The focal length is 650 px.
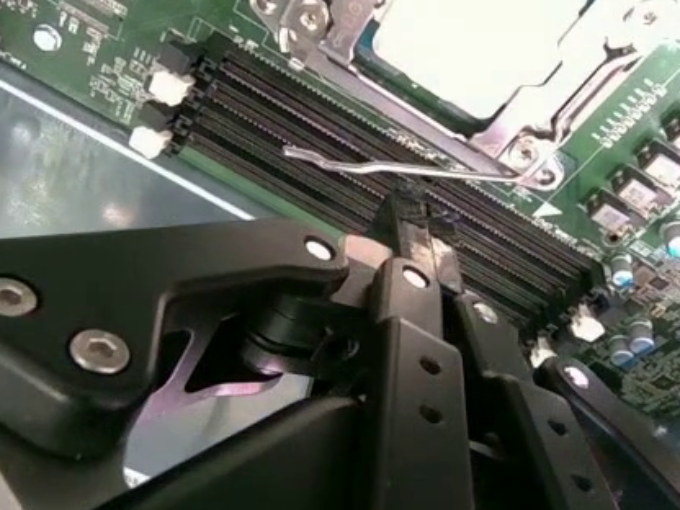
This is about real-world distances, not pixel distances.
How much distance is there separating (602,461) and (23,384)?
3.41 inches

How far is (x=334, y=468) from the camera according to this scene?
0.075 metres

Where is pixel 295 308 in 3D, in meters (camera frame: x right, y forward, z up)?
(-0.007, 0.107, -0.009)

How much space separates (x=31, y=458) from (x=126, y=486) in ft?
0.034

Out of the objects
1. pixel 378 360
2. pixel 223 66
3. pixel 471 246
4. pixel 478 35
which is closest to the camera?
pixel 378 360

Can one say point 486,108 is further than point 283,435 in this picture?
Yes

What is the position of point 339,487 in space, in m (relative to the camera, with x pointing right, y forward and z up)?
(0.000, 0.073, -0.026)

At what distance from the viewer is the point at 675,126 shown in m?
0.172

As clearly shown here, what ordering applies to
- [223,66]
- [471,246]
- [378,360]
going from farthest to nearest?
[471,246], [223,66], [378,360]

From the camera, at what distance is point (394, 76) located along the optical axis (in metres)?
0.176

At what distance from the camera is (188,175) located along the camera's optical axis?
0.212 metres

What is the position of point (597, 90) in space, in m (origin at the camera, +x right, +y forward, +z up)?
(0.067, 0.168, 0.043)

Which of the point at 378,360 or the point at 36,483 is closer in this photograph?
the point at 36,483

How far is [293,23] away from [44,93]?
86 millimetres

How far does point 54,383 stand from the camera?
0.217 ft

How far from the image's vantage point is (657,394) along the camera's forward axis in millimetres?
243

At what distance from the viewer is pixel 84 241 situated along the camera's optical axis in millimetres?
87

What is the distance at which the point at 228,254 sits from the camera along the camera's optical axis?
0.099 m

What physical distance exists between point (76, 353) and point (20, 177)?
0.435ft

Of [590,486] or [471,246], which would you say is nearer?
[590,486]

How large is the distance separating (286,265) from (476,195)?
11.1 centimetres

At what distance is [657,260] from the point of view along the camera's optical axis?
20.5 centimetres

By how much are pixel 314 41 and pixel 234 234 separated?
0.292ft
